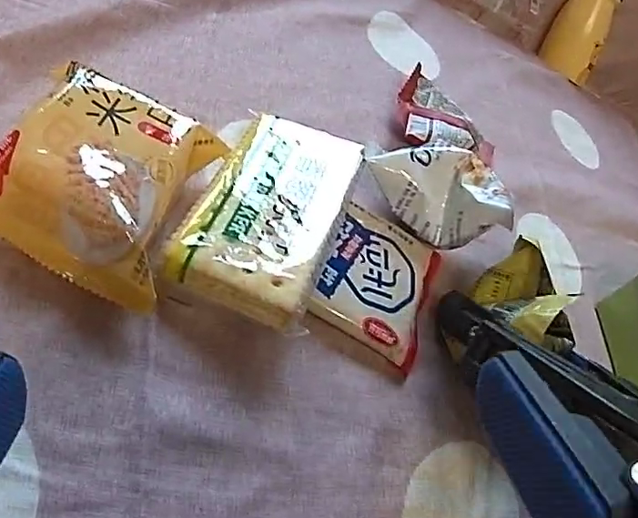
Find the real distance, not the image one, between the surface at 474,508 and the surface at 588,513.
Answer: About 16.8 cm
Camera distance of the surface at 254,359?
Answer: About 20.8 cm
If I'm looking through this camera, how far away is the surface at 371,256?
Answer: About 25.1 cm
How do the surface at 438,95 and the surface at 336,462 compare, which is closer to the camera?
Answer: The surface at 336,462
How far do you reckon the surface at 220,224 is from the surface at 438,95?
Answer: About 20.3 cm
Distance between the surface at 371,256 and the surface at 254,359 please
Answer: About 7.5 cm
